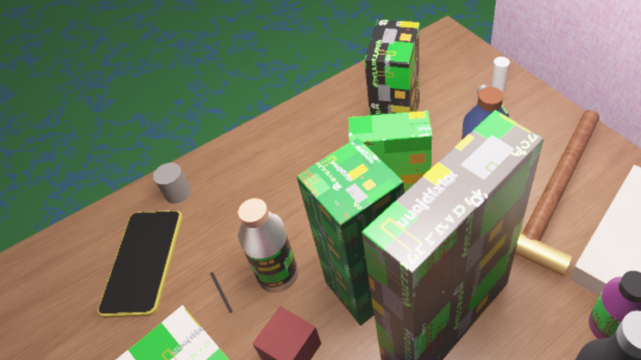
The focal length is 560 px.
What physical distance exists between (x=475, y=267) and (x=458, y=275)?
0.037m

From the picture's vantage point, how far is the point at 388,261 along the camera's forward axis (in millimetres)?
430

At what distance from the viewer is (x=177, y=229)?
2.617 feet

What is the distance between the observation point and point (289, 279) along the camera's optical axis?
714mm

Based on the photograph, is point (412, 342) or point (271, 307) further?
point (271, 307)

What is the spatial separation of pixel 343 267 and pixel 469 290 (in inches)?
5.15

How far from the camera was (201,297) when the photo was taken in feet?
2.416

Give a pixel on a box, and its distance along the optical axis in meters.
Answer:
(393, 68), 0.727 meters

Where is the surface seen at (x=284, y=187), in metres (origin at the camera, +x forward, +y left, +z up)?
(0.823, 0.050, -0.010)

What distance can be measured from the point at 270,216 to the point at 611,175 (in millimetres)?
485

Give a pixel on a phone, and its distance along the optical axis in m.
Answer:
(140, 265), 0.769 m

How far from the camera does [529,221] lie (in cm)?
70.5

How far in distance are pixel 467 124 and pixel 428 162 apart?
88 mm

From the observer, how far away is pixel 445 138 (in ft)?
2.742

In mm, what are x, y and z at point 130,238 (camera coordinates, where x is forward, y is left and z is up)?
(797, 251, -76)

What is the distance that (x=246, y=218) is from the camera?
0.620 m

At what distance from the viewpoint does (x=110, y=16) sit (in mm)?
2333
